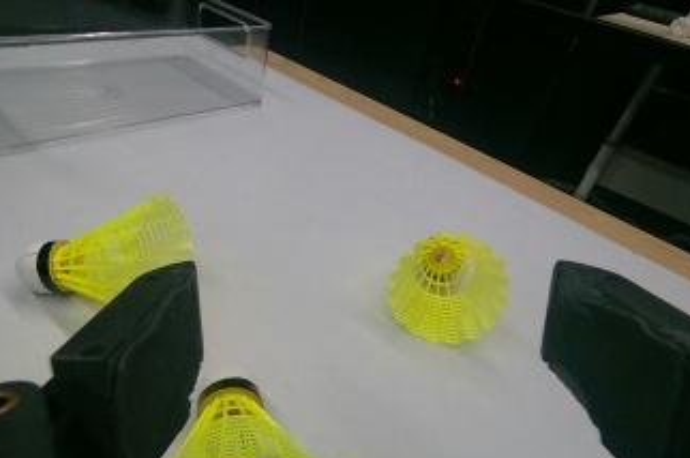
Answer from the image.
breadth of the yellow shuttlecock at column 451, row 283 = 6.4 cm
the yellow shuttlecock at column 451, row 283 depth (from camera) = 27.3 cm
